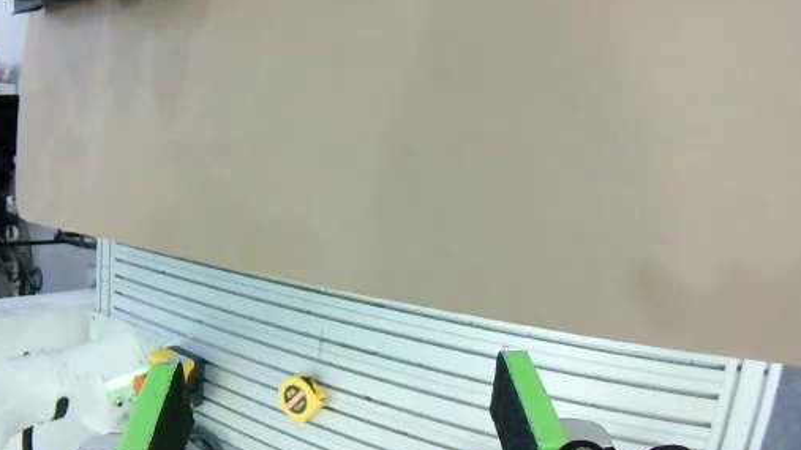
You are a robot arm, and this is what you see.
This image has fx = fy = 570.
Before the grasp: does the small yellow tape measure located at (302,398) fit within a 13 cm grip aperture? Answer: yes
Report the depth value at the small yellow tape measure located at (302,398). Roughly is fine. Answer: approx. 71 cm
